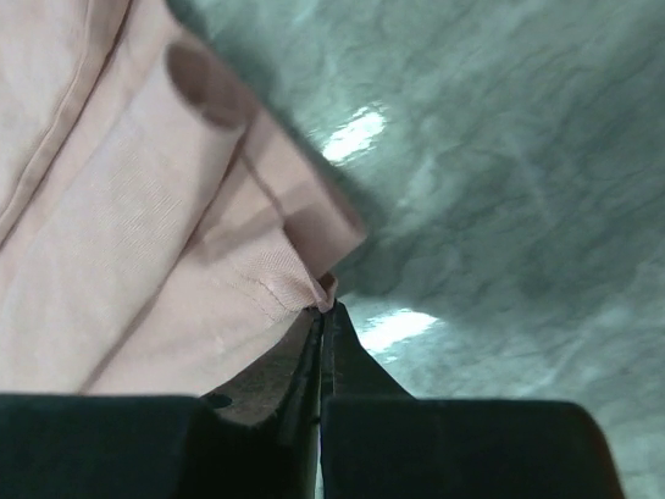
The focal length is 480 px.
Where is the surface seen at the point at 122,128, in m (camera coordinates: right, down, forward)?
(-0.063, -0.036, 0.146)

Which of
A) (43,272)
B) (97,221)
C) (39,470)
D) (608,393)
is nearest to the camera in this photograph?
(39,470)

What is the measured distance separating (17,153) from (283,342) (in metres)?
0.134

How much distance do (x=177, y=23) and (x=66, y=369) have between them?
0.146m

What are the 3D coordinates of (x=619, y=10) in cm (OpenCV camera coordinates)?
(6.6, -5.5, 10.9)

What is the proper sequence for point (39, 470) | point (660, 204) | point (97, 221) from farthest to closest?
point (97, 221), point (660, 204), point (39, 470)

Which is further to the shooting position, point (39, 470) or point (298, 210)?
point (298, 210)

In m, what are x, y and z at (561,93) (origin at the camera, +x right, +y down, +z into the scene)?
(0.057, -0.039, 0.118)

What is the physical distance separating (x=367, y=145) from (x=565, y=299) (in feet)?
0.237

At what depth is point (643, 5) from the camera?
0.351 ft

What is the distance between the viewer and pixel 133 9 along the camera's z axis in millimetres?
145

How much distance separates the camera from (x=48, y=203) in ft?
0.596

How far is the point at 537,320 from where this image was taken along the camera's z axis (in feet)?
0.462

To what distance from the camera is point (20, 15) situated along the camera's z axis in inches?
6.10

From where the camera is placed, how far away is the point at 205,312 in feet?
0.549

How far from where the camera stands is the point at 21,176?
0.178m

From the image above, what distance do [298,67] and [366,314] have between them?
7.9 centimetres

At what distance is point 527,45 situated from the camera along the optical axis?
0.117 m

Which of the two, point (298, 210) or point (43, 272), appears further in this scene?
point (43, 272)

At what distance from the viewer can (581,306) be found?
0.135m

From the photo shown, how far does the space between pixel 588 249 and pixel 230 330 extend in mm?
115

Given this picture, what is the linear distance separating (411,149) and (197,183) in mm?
63

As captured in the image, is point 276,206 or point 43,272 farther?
point 43,272
